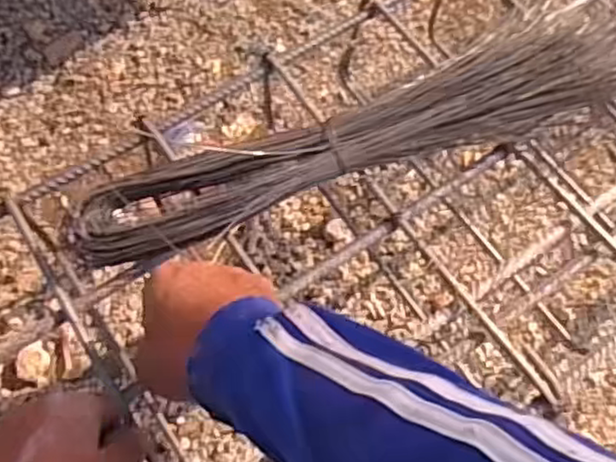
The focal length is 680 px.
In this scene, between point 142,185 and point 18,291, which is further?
point 18,291

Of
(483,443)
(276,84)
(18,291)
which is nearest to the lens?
(483,443)

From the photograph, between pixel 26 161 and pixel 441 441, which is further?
pixel 26 161

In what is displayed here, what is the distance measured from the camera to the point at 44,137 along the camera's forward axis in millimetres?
741

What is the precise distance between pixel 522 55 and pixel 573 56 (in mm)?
54

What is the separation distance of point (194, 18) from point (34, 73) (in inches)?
7.98

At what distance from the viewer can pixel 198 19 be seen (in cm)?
82.4

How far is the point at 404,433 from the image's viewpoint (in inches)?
10.35

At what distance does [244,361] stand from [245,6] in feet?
2.077

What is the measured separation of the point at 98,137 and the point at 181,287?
0.432m

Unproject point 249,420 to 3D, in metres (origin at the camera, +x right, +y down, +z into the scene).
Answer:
(-0.026, 0.083, 0.303)

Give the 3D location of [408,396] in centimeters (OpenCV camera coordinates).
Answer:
(3.9, 6.5, 27.5)

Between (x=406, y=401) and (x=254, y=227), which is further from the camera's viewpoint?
(x=254, y=227)

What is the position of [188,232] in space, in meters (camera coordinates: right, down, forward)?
(-0.079, 0.001, 0.444)

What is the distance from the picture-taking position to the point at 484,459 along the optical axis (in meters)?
0.245

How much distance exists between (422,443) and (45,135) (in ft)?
2.022

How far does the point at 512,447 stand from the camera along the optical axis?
24.3 cm

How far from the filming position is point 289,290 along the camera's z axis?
0.470 metres

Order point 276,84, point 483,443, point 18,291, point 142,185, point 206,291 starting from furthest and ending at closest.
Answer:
point 276,84, point 18,291, point 142,185, point 206,291, point 483,443

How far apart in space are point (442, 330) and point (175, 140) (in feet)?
1.147

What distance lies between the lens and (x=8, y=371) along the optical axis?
640mm

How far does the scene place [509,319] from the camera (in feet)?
2.371

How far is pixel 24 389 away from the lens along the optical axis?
628mm
